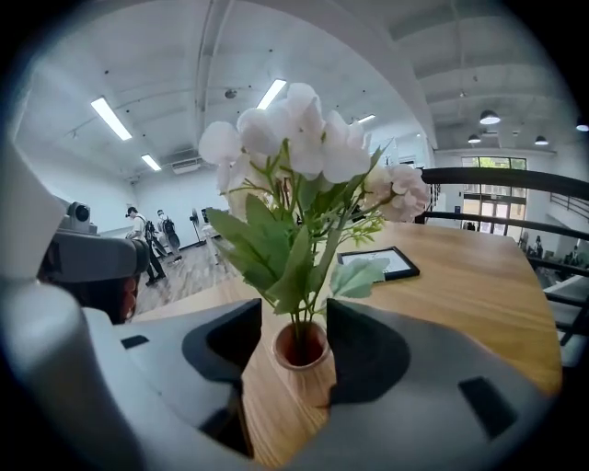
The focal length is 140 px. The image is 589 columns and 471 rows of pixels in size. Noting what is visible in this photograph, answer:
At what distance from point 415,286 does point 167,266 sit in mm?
4672

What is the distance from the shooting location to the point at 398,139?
341.9 cm

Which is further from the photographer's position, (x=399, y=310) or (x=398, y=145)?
(x=398, y=145)

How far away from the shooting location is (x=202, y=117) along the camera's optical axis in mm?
2394

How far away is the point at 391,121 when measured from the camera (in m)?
3.28

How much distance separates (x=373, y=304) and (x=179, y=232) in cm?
588.8

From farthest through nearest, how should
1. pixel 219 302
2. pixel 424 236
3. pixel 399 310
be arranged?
pixel 424 236 → pixel 219 302 → pixel 399 310

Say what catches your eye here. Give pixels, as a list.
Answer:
- blooms [303,138]
- small tan vase [301,354]

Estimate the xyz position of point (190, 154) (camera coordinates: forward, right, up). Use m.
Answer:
(3.601, -3.444, 2.646)

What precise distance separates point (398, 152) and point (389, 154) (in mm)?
319

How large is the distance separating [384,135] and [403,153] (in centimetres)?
89.6

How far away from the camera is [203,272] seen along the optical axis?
2275mm

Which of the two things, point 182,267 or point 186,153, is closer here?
point 182,267

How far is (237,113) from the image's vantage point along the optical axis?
278.7 centimetres

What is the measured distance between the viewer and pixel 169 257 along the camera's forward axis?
10.851 ft

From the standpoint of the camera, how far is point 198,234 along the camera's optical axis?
446.5 centimetres

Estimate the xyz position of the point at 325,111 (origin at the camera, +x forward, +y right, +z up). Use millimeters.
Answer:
(3723, 1019, 4095)

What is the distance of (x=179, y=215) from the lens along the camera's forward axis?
4.12m
